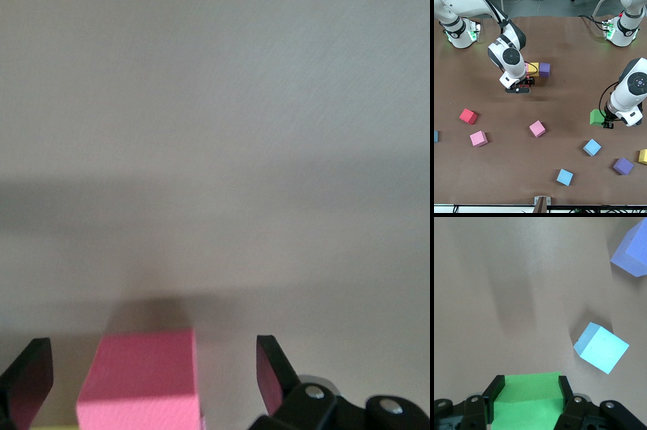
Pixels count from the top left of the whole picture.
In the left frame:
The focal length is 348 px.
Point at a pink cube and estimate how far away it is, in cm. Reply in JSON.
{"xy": [141, 379], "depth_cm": 16.7}
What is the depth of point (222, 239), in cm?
20.5
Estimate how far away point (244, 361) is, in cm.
22.4
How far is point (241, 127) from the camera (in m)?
0.19
